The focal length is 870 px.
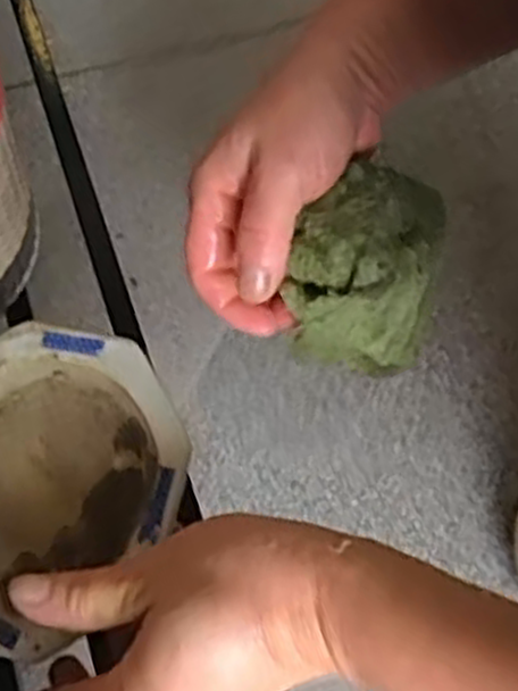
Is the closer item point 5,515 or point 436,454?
point 5,515

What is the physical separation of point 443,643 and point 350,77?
7.87 inches

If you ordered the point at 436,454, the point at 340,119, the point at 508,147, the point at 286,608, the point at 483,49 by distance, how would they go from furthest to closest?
the point at 508,147, the point at 436,454, the point at 483,49, the point at 340,119, the point at 286,608

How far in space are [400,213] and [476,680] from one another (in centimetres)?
16.4

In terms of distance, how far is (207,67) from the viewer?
61.7 cm

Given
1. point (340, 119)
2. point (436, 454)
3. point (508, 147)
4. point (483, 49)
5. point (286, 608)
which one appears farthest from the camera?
point (508, 147)

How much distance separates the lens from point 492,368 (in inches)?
21.41

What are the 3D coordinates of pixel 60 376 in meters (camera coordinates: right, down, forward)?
(-0.091, 0.013, 0.400)

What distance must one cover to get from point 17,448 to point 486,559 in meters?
0.26

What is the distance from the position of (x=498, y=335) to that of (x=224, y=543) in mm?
291

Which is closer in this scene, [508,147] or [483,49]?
[483,49]

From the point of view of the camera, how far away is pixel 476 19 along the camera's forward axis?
0.35 m

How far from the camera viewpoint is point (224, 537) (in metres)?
0.32

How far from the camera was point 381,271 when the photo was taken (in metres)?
0.33

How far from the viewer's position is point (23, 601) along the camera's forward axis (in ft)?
1.07

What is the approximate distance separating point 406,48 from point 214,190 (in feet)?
0.33

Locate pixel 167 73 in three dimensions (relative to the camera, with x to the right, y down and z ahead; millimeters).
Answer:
(-66, -199, 614)

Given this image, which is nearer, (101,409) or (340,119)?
(340,119)

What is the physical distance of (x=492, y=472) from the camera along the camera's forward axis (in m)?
0.52

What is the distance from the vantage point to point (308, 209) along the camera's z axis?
1.119 feet

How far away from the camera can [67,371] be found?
1.296 ft

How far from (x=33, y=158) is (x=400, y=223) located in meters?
0.32

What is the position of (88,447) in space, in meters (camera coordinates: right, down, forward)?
(-0.074, 0.042, 0.383)
